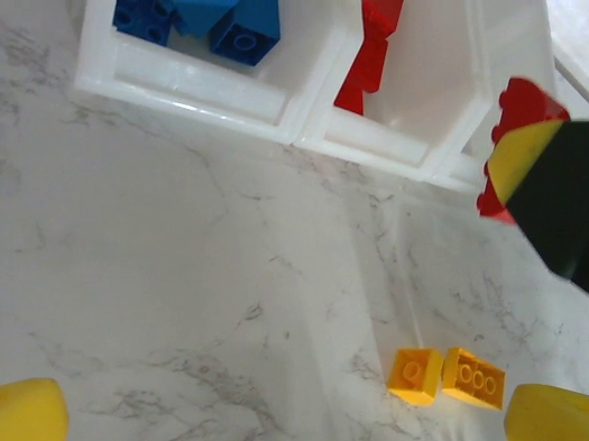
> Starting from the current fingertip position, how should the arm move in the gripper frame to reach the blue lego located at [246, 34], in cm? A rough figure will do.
3 left, 7 up, 22 forward
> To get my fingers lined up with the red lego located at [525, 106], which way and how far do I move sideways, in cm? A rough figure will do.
10 right
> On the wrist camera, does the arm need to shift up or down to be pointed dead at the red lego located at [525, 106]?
up
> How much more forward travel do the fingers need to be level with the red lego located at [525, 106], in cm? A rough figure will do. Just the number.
13
